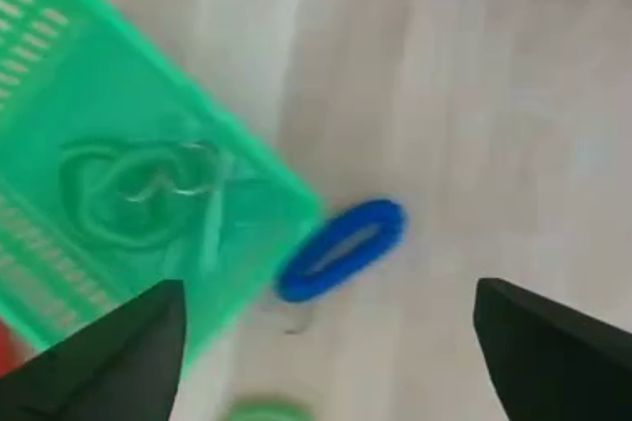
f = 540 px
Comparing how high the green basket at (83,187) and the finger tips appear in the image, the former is higher.
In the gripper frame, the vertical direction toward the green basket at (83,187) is down.
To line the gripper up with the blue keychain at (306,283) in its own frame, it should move 0.3 cm right and 5.9 cm down.
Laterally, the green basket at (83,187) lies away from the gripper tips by 10.0 cm left.
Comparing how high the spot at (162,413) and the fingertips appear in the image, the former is lower.
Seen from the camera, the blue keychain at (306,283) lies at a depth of 23.7 cm.
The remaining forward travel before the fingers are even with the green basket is 14.2 cm.
